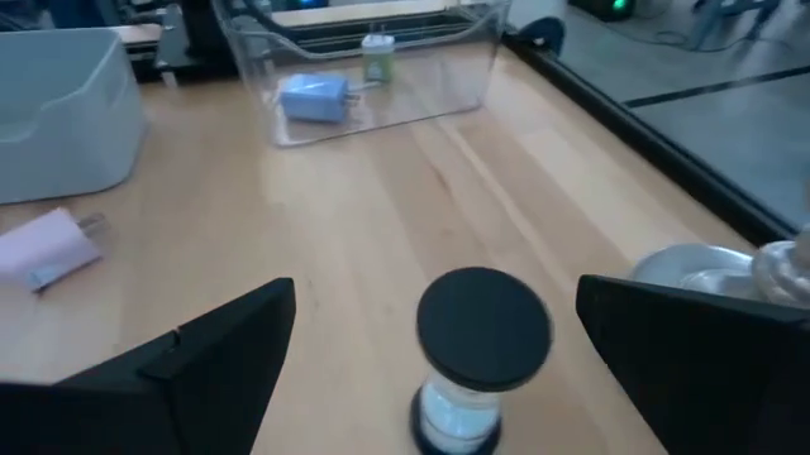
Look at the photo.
Tell me the horizontal and vertical moves to align the end effector with the blue plug located at (311, 94).
Answer:
left: 9 cm, up: 4 cm
left or right of the gripper, the hourglass located at (482, 341)?
Answer:
right
How far forward along the gripper's pointing direction does the blue plug located at (311, 94) sit relative to the gripper's fingertips?
Answer:
about 29 cm
